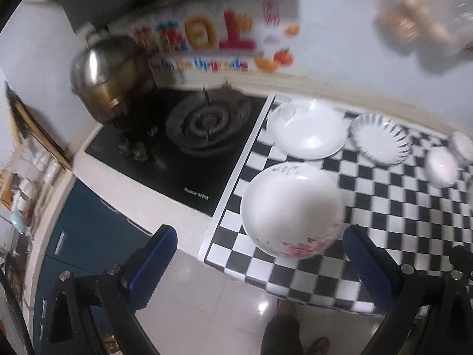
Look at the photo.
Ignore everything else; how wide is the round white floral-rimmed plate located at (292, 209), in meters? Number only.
0.221
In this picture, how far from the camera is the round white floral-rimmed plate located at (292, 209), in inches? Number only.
18.0
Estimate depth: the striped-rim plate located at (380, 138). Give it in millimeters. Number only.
535
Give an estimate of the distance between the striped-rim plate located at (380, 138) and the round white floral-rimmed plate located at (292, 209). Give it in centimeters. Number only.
34.8
